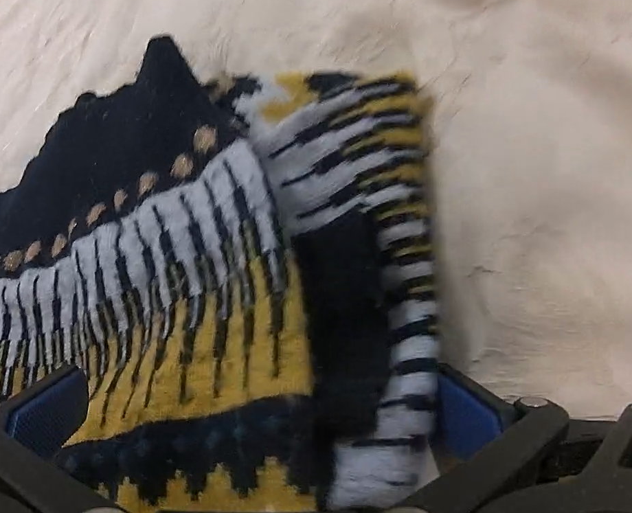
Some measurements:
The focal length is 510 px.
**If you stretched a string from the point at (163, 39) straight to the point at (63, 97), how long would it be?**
14.4 centimeters

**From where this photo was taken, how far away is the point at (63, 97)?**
30.2 centimeters

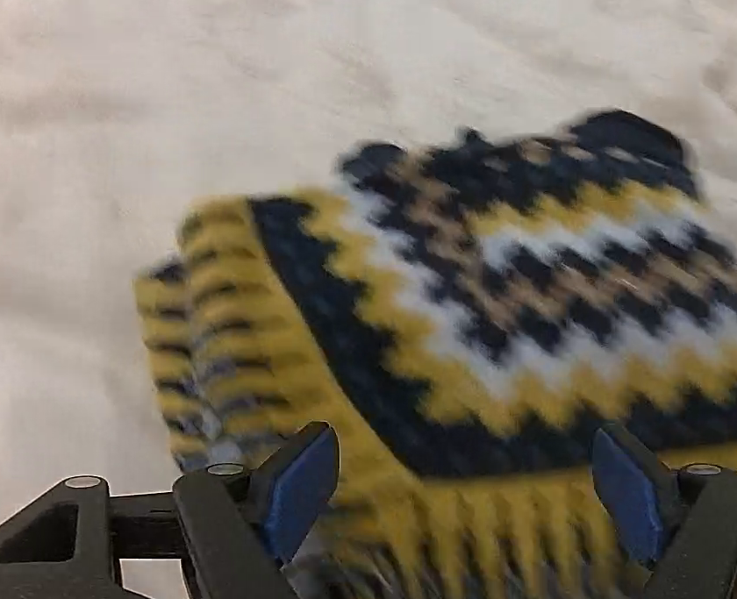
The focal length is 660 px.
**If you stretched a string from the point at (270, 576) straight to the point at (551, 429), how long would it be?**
13.7 centimeters

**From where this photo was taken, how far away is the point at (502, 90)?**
30.6 centimeters

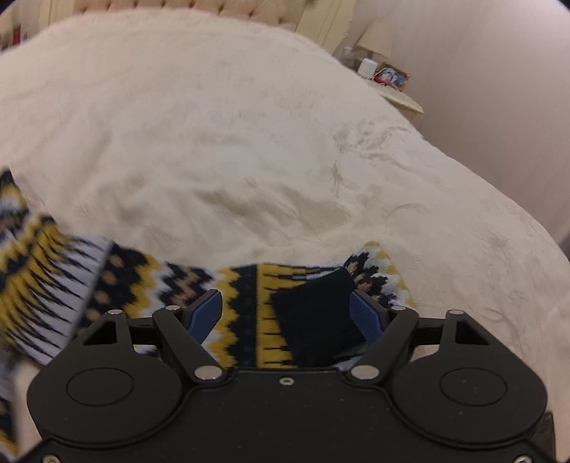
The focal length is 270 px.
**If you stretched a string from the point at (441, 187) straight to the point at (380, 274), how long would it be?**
25.3 centimeters

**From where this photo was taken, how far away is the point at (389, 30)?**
108.8 centimeters

